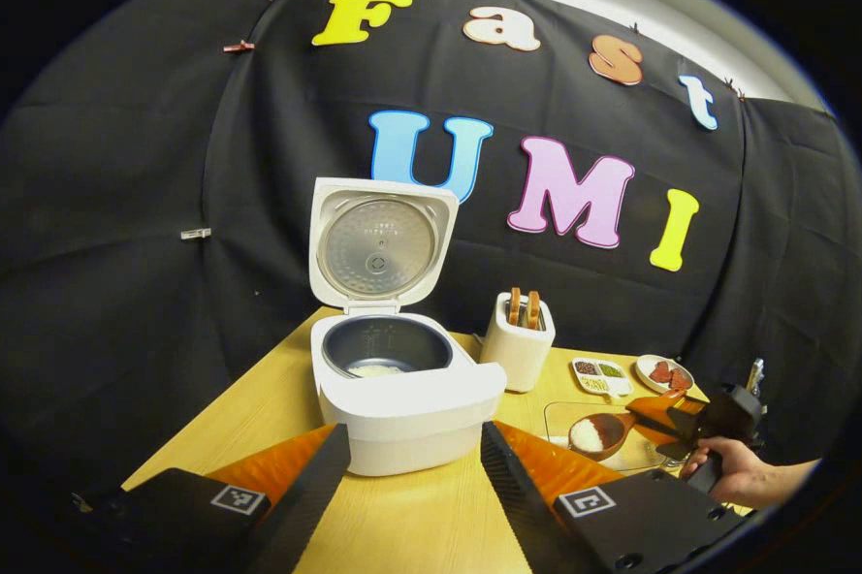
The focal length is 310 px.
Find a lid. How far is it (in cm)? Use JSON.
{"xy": [383, 221], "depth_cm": 46.7}
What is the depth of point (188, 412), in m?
0.78
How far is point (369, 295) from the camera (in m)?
0.54
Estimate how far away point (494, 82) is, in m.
0.66
